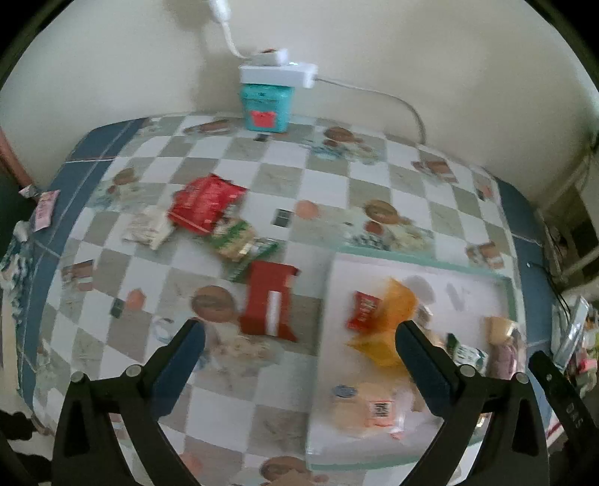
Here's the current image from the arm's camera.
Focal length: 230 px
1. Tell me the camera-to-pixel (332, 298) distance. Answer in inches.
The camera sees pixel (332, 298) at a depth of 9.3 in.
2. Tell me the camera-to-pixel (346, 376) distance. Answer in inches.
The camera sees pixel (346, 376) at a depth of 8.0 in.
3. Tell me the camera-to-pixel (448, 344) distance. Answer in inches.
The camera sees pixel (448, 344) at a depth of 8.3 in.
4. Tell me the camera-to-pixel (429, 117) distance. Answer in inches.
The camera sees pixel (429, 117) at a depth of 12.7 in.
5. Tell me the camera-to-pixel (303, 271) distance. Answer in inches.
The camera sees pixel (303, 271) at a depth of 9.9 in.
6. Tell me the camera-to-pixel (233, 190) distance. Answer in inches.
The camera sees pixel (233, 190) at a depth of 10.3 in.
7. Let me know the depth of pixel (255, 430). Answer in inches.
Looking through the camera, pixel (255, 430) is about 7.0 in away.
